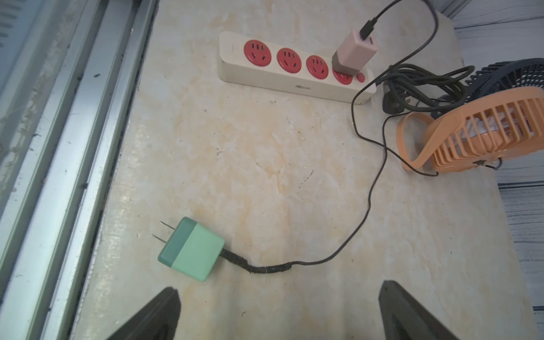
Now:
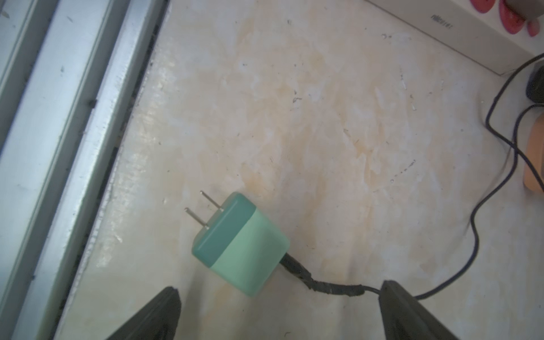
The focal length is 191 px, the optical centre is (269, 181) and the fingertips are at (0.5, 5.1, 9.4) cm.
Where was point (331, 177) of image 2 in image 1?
[253, 195]
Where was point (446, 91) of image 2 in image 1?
[324, 123]
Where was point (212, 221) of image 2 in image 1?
[169, 238]
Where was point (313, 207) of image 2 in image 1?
[245, 217]
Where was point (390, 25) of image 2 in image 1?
[274, 96]
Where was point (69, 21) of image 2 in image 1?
[69, 143]
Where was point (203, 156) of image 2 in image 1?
[161, 201]
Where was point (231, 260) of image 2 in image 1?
[184, 259]
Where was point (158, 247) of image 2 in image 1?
[137, 267]
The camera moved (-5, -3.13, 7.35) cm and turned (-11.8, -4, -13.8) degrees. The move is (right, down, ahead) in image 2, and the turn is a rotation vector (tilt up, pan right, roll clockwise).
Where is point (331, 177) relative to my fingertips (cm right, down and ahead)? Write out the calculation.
In image 1: (253, 195)
Lens distortion: small
Corrected for the turn = (253, 195) rotated by (11.8, 4, 13.8) degrees = (268, 153)
Shift in x = 268 - 331 = -63 px
Pixels from centre = 268 - 269 = -1 px
Depth = (focal length * move right - pixels from centre * move ahead) / shift = (191 * (-5) - (-1) * 7.35) / (-63) = (-955 - (-7.35)) / (-63) = -947.65 / (-63) = 15.0 cm
Right of the camera = (x - centre x) * depth / focal length = (331 - 269) * 15.0 / 191 = 4.9 cm
Down from the camera = (y - centre y) * depth / focal length = (177 - 181) * 15.0 / 191 = -0.3 cm
Offset = (right, down, depth) - fingertips = (4.9, -0.3, 15.0) - (0.5, 5.1, 9.4) = (4.4, -5.4, 5.6) cm
Between the fingers? no
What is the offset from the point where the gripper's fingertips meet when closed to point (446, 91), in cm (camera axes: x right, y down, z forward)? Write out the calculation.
In image 1: (324, 123)
Lens distortion: small
Corrected for the turn = (324, 123) rotated by (11.8, 4, 13.8) degrees = (363, 93)
Shift in x = 363 - 446 = -83 px
Pixels from centre = 363 - 269 = 94 px
Depth = (focal length * move right - pixels from centre * move ahead) / shift = (191 * (-5) - 94 * 7.35) / (-83) = (-955 - 690.9) / (-83) = -1645.9 / (-83) = 19.8 cm
Right of the camera: about 18.4 cm
Down from the camera: about -8.8 cm
Offset = (right, down, depth) - fingertips = (18.4, -8.8, 19.8) - (0.5, 5.1, 9.4) = (17.9, -13.9, 10.4) cm
Between the fingers? no
